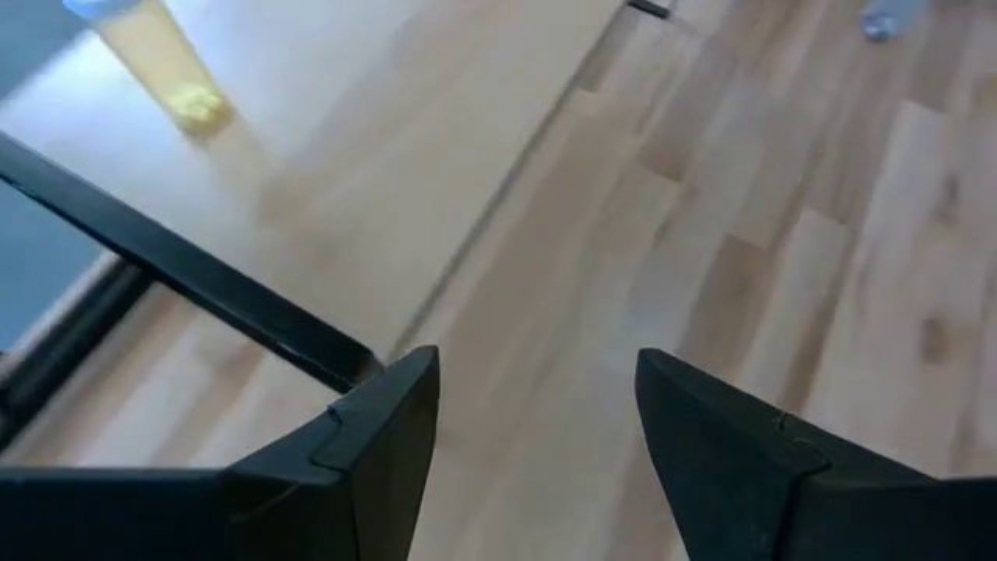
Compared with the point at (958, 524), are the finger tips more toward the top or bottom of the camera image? top
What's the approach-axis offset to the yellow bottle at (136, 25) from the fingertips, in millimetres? 84
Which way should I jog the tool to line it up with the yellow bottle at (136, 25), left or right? left
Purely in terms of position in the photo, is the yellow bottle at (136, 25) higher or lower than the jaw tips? higher
